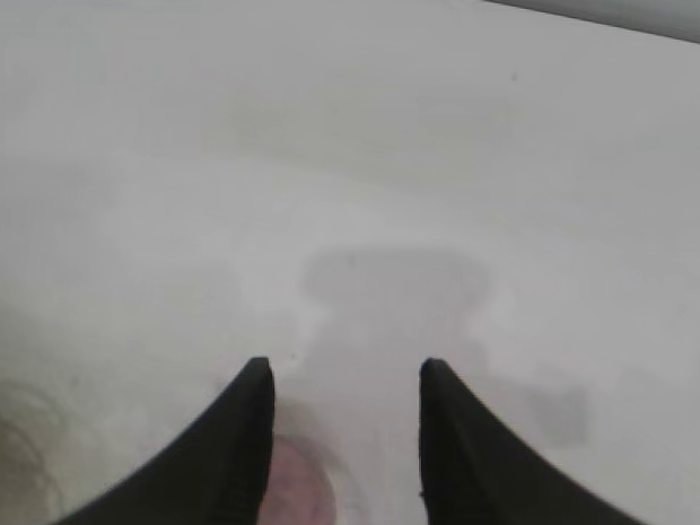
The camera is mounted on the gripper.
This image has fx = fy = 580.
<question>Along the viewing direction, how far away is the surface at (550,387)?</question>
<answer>24.5 cm</answer>
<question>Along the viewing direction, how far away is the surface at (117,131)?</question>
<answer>28.0 cm</answer>
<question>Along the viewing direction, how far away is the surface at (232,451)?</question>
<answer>8.5 cm</answer>
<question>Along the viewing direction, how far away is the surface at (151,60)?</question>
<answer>28.5 cm</answer>
